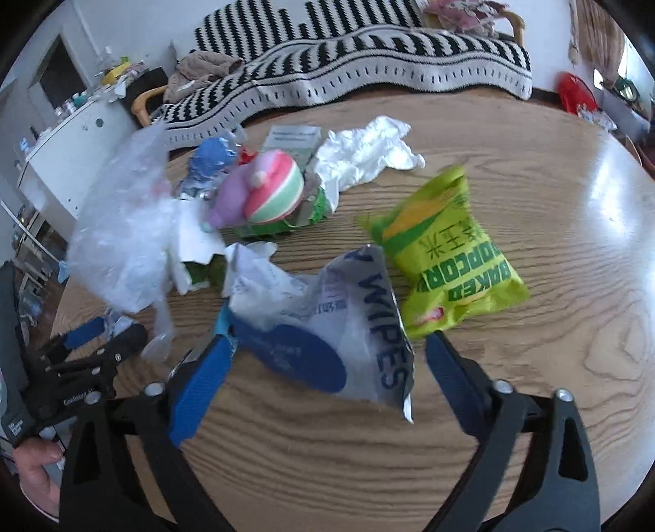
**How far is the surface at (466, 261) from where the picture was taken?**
10.0 centimeters.

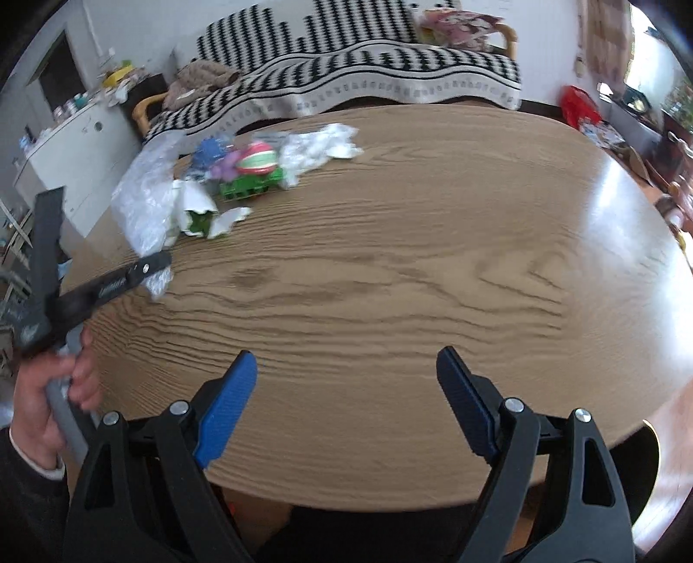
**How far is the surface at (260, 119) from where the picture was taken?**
79.9 centimeters.

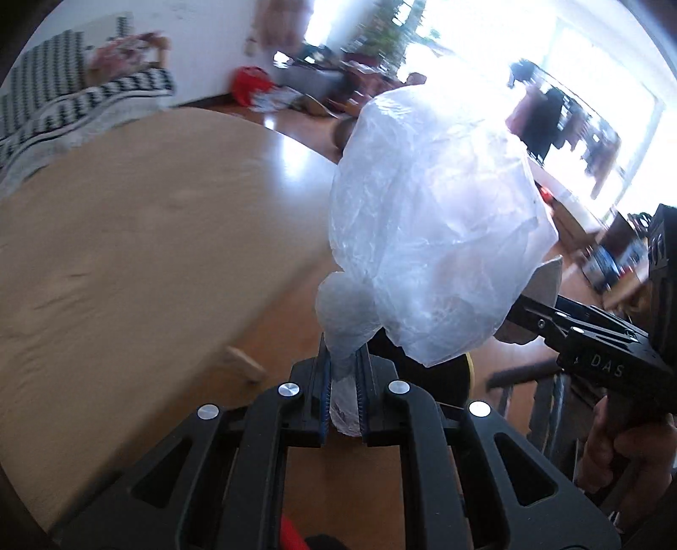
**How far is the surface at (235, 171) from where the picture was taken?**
25.6 centimeters.

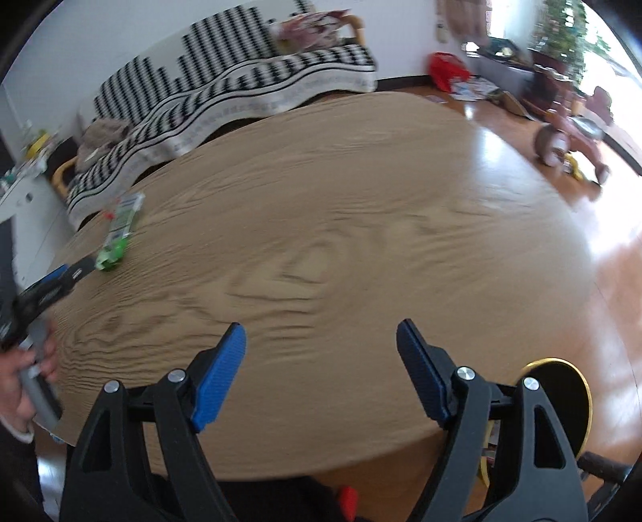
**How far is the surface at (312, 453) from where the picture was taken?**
12.0 centimeters.

